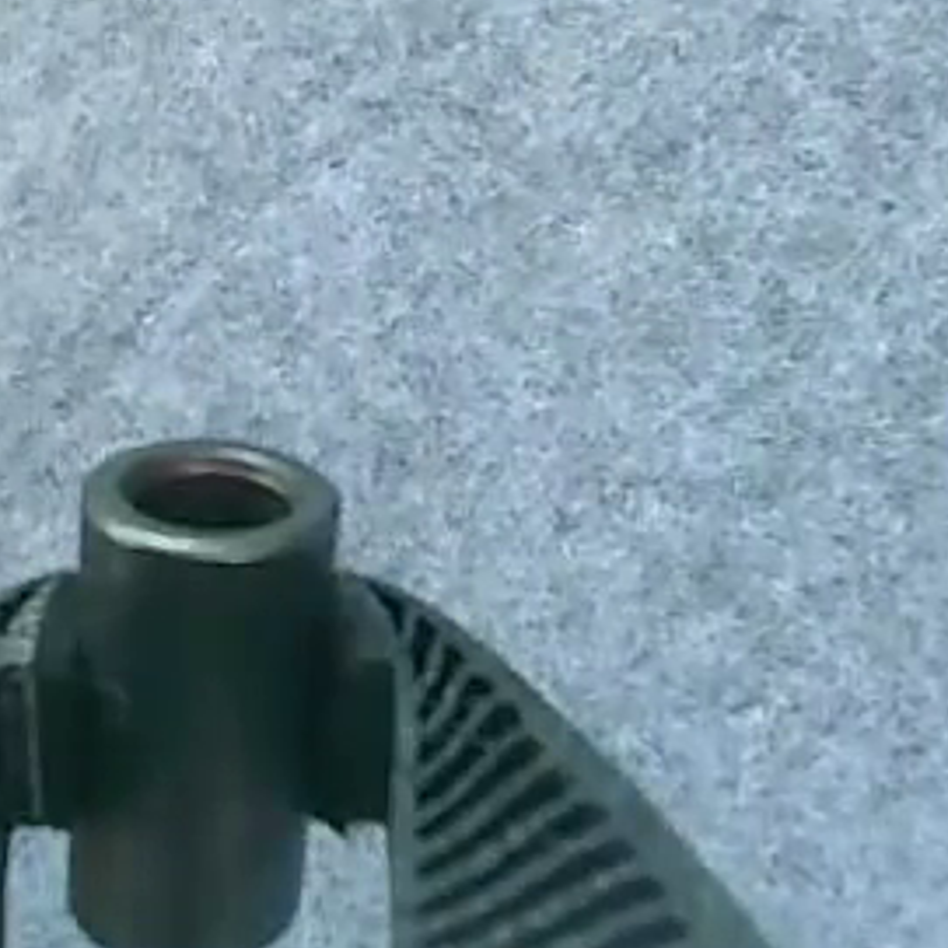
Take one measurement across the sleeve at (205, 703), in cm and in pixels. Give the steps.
Actual size ≈ 2.3 cm
Endpoints: (32, 699), (337, 707)
Size in pixels = sqrt((337 - 32)^2 + (707 - 699)^2) = 305 px
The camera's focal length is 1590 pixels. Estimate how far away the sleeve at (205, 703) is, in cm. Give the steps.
Depth = focal length * actual size / size in pixels = 1590 * 2.3 / 305 = 12.0 cm
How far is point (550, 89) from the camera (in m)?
0.203
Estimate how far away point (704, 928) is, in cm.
9.1
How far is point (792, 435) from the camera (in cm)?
17.8
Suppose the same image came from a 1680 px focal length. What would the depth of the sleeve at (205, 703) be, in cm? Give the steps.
Depth = focal length * actual size / size in pixels = 1680 * 2.3 / 305 = 12.7 cm
